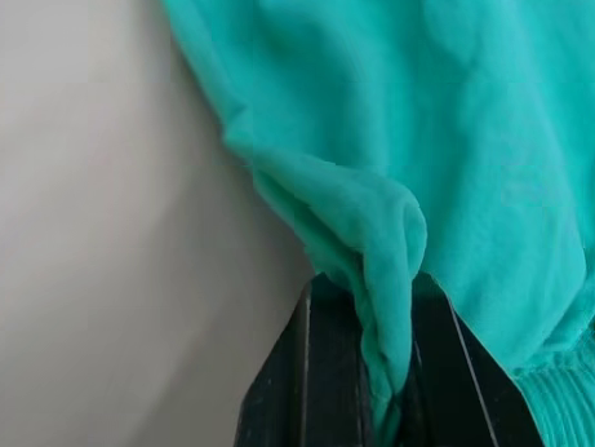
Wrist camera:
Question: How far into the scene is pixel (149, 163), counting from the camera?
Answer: It's about 13.0 centimeters away.

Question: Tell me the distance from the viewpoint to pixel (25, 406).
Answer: Somewhere near 10.3 centimeters.

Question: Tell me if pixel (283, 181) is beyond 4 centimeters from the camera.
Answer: Yes.

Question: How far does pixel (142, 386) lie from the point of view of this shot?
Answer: It's about 10.8 centimeters away.

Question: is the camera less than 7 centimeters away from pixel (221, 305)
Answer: No.

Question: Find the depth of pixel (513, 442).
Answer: About 5.6 centimeters from the camera.

